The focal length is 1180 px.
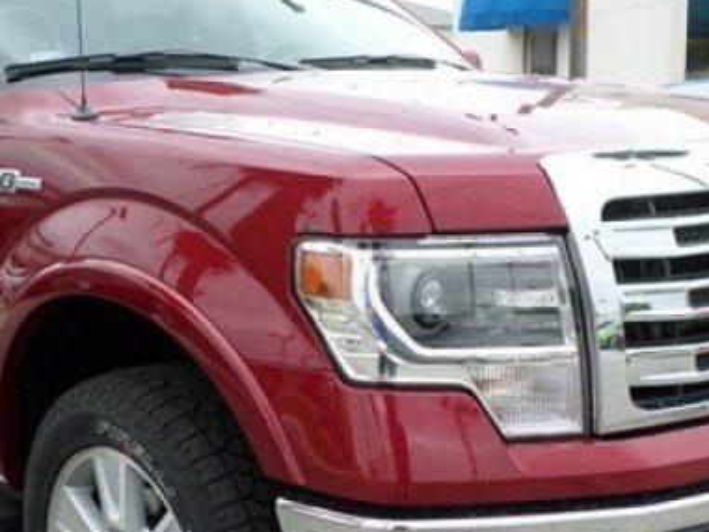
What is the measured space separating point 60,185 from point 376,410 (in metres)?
0.97

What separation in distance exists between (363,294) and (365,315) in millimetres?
34

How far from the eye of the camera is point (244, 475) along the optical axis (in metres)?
2.18

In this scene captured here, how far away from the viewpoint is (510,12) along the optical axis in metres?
17.9

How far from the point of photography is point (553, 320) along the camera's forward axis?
1.99m

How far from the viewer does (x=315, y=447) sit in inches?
77.3

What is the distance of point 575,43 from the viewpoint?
1380cm

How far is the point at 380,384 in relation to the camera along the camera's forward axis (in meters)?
1.94

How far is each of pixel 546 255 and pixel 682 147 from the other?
1.41ft

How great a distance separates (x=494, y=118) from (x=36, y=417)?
1.32 meters

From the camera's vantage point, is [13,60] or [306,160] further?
[13,60]

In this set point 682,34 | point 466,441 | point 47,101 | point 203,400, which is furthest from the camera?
point 682,34

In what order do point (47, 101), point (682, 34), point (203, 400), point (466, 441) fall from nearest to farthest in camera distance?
point (466, 441)
point (203, 400)
point (47, 101)
point (682, 34)

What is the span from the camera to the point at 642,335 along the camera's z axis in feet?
6.69

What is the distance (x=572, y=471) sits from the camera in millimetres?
1959

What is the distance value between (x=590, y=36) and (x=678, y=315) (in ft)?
56.3

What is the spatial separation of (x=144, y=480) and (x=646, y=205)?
1107mm

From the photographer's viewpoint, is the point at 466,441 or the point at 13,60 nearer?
the point at 466,441

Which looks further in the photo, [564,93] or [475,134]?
[564,93]

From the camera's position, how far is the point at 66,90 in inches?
112

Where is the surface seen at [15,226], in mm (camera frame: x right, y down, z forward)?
(-763, -91, 2623)

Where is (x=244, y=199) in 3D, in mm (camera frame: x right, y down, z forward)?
(-197, -118, 2111)

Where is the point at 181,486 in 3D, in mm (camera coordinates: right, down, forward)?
(-324, 413, 2180)
